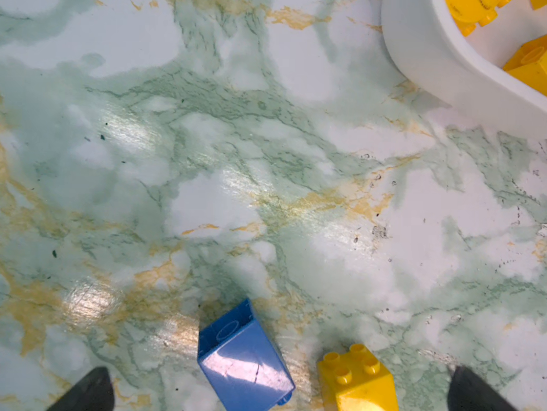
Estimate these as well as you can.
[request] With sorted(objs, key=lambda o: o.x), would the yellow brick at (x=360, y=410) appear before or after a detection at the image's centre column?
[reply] after
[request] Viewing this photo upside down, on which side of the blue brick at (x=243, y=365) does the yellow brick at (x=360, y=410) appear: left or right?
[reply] left
